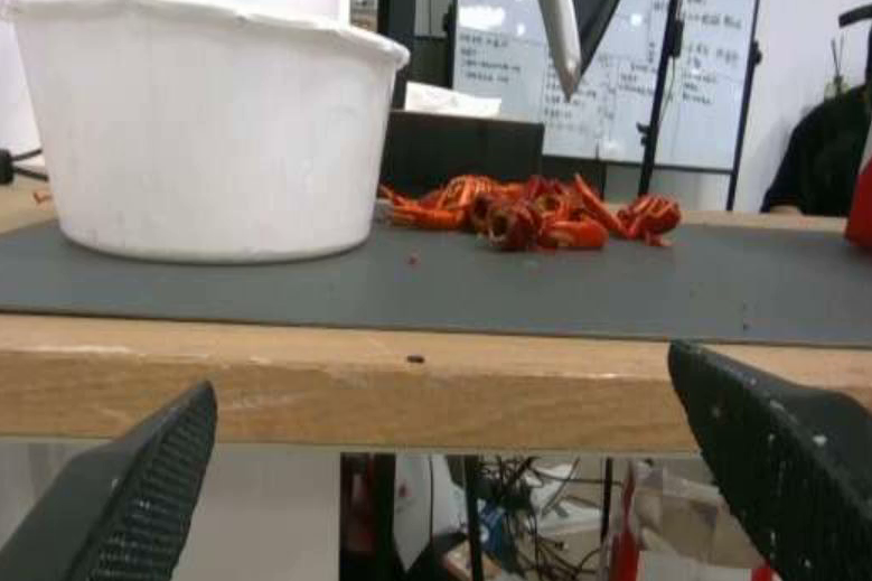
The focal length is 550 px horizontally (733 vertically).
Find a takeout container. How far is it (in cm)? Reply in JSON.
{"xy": [213, 132], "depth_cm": 25.0}
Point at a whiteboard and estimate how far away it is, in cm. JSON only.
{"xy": [500, 43], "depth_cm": 242.3}
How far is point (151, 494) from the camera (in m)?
0.090
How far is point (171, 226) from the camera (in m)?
0.263
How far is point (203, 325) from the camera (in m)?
0.196
